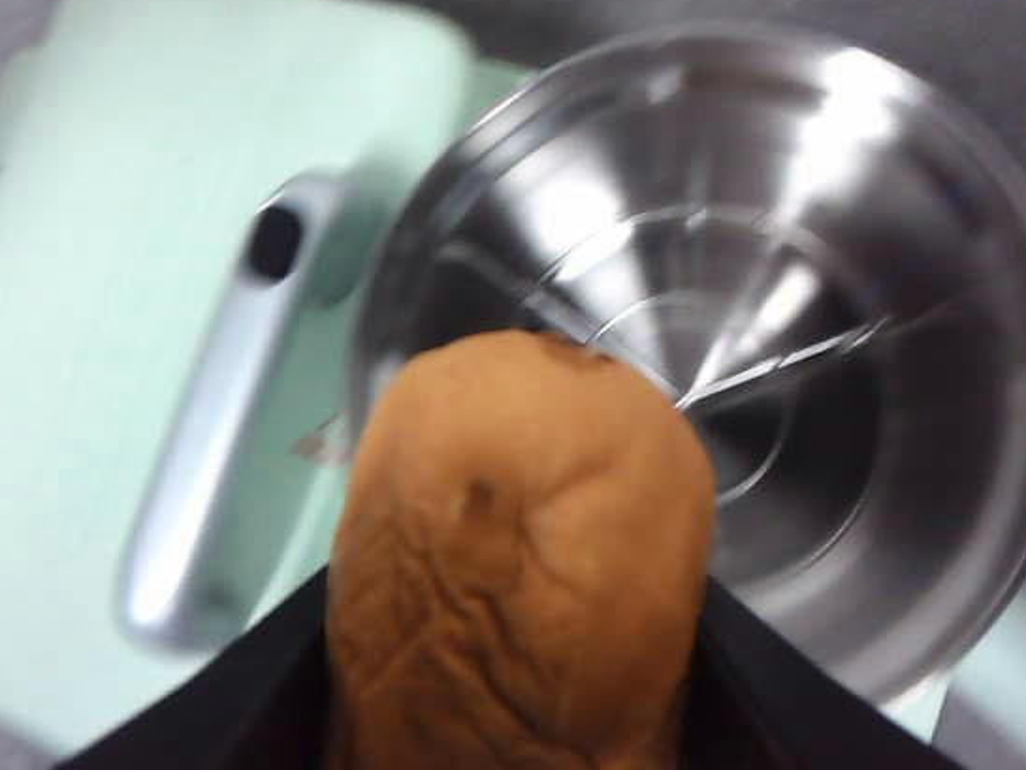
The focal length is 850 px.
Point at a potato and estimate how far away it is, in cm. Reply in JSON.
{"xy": [518, 586], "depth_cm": 8.7}
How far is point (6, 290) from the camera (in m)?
0.286
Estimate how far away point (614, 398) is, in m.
0.096
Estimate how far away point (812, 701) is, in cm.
8.1
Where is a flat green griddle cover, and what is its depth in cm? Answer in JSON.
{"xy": [104, 266], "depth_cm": 27.7}
